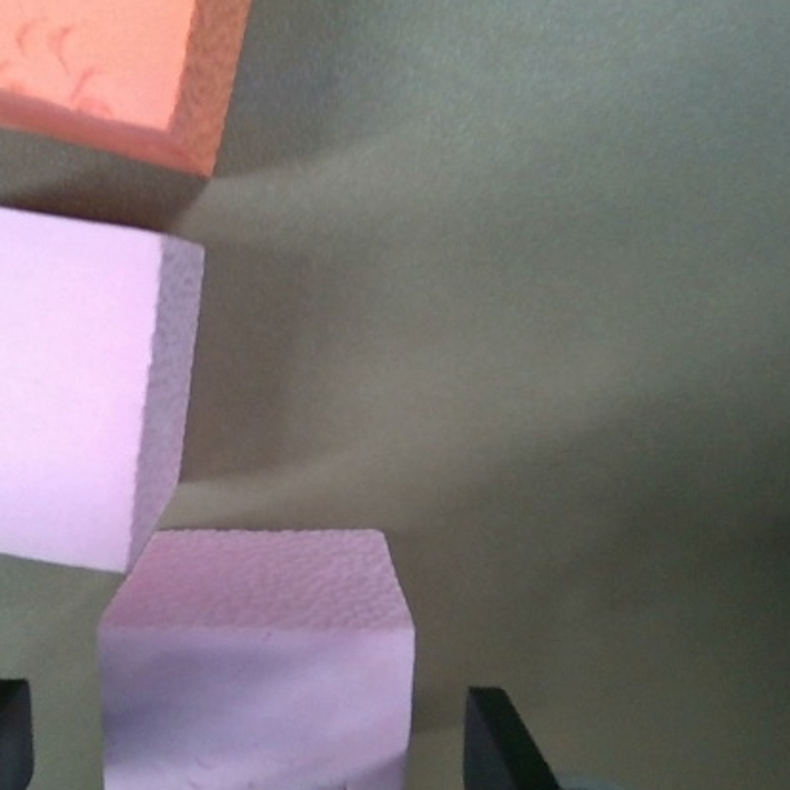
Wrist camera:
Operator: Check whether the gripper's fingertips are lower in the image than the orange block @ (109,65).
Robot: yes
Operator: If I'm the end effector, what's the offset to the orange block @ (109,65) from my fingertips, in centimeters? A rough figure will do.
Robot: left: 2, up: 13 and back: 4
